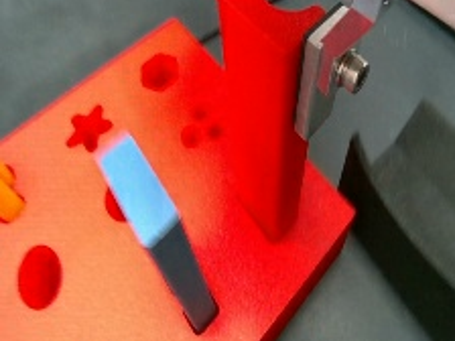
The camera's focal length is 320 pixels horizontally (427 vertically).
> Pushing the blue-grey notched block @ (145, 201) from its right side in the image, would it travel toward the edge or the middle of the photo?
the edge
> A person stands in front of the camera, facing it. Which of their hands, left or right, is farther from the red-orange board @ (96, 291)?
left
